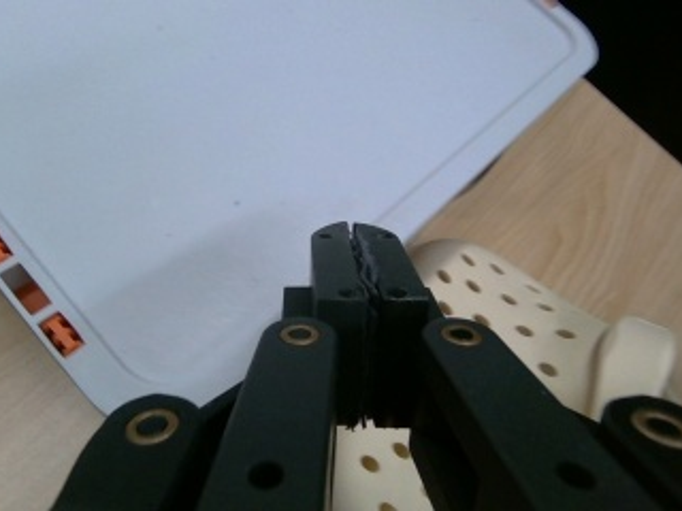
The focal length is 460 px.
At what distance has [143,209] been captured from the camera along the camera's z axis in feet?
0.39

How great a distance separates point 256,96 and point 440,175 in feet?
0.21

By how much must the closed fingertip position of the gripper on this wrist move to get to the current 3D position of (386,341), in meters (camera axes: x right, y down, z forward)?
(0.007, 0.013, -0.031)

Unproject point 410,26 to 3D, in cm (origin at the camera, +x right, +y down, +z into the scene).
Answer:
(2.7, -9.1, 18.5)

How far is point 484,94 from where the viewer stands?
18.0 cm

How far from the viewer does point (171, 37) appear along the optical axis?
14.6cm

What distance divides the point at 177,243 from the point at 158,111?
0.04 metres

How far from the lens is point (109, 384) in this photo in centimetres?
9.7

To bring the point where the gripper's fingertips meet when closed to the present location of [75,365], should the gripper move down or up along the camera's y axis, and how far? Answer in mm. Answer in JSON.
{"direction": "down", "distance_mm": 22}

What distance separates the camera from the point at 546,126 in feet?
1.52

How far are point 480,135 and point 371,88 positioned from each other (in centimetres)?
4.2

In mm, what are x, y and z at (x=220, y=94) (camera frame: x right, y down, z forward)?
(-38, -50, 142)

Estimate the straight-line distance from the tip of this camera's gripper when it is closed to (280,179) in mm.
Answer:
39

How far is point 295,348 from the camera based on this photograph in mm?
67

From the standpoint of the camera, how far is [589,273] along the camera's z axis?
1.299 feet

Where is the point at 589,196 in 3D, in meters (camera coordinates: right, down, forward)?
(0.225, -0.053, 0.438)

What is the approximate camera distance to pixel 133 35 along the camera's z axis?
5.55 inches

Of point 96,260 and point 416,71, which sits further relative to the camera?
point 416,71

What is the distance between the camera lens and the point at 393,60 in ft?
0.57

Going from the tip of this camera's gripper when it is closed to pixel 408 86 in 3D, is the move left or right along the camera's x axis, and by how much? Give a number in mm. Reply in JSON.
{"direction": "right", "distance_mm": 23}

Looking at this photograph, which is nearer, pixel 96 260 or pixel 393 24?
pixel 96 260

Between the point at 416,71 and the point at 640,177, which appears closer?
the point at 416,71

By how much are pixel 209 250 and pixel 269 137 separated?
0.04m

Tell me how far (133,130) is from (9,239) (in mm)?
45

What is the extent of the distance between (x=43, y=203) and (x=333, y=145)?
0.276 feet

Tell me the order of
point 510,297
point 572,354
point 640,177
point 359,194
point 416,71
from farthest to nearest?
point 640,177 > point 510,297 > point 572,354 > point 416,71 > point 359,194

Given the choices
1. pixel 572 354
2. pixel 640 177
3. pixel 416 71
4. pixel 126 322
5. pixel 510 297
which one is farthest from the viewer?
pixel 640 177
